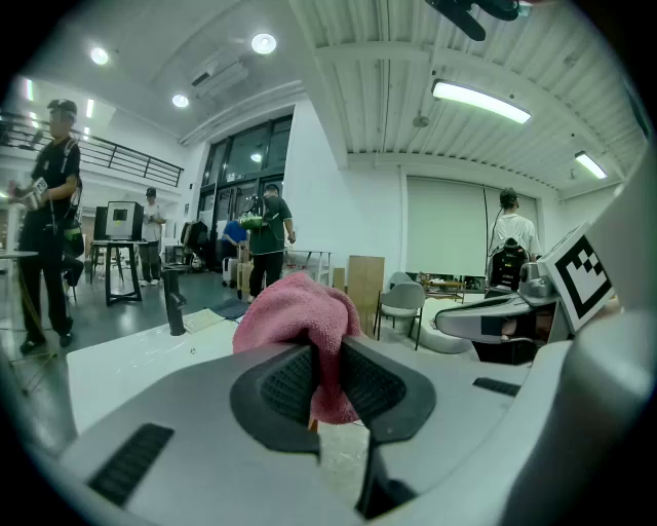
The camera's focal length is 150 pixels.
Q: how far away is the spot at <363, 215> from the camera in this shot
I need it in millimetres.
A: I'd say 2769mm.
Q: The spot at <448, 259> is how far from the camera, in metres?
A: The depth is 2.541m.
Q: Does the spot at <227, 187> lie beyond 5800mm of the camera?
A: no
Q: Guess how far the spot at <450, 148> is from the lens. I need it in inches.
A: I'd estimate 80.5in.
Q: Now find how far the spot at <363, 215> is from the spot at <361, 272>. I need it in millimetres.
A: About 1054mm.
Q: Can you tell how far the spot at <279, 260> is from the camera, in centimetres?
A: Depth: 197.5cm.
